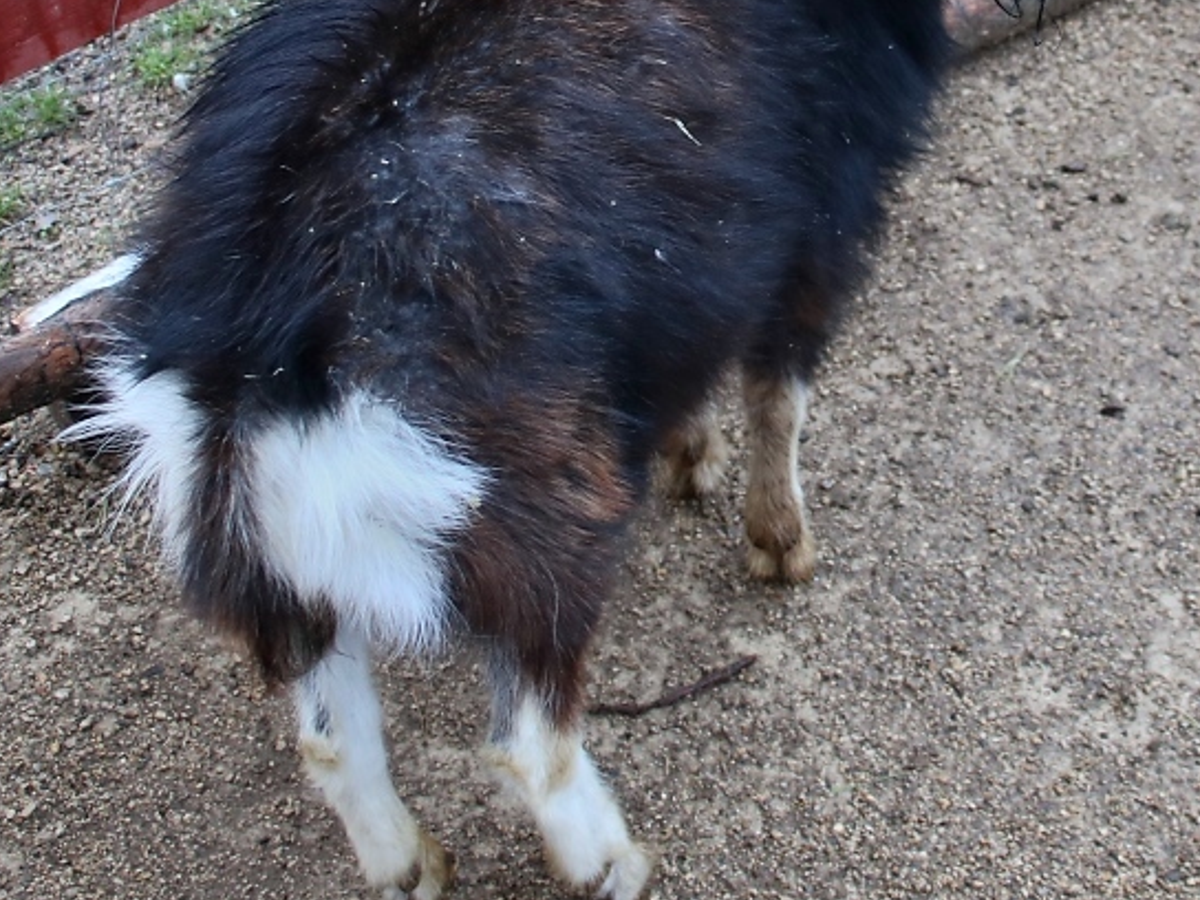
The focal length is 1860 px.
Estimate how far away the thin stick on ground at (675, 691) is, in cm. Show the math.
Opposite edges: (590, 714), (757, 660)
Actual span ≈ 32.4 cm
Apparent span = √((757 − 590)² + (714 − 660)²) = 176 px
Distance = focal length × actual span ÷ apparent span = 1860 × 32.4 ÷ 176 = 342.4 cm
